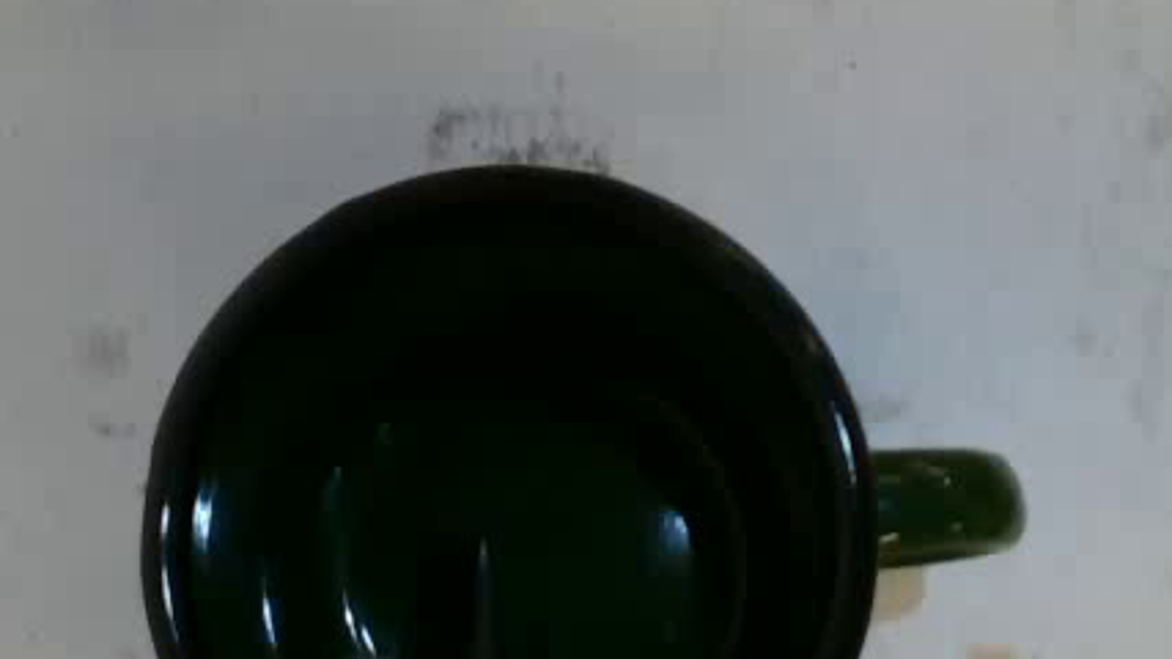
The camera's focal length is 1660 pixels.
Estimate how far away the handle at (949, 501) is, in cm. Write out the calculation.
True size ≈ 1.6 cm
Endpoints: (947, 449), (953, 561)
Size in pixels = √((953 - 947)² + (561 - 449)²) = 112 px
Distance from the camera = focal length × true size / size in pixels = 1660 × 1.6 / 112 = 23.7 cm
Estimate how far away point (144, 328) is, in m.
0.288
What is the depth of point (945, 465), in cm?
23.8
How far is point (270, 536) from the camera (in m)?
0.224
